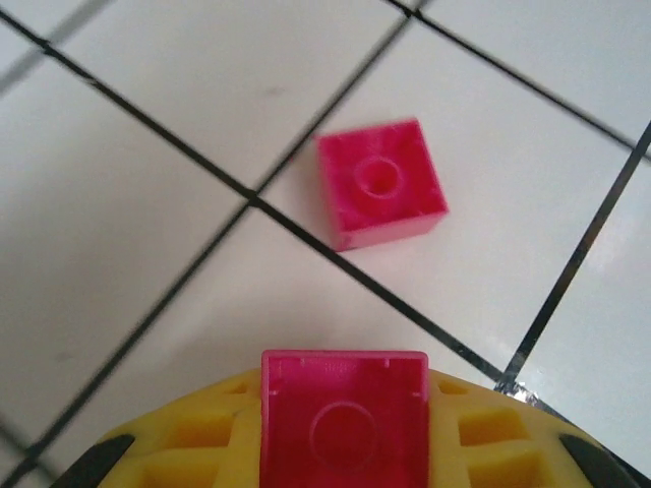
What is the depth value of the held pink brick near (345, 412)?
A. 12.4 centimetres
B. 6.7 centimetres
B
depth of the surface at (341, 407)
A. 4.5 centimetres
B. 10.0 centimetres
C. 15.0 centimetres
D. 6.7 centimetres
D
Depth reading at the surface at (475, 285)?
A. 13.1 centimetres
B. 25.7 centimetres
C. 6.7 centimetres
A
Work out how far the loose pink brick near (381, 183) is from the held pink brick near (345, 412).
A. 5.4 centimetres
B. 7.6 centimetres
B
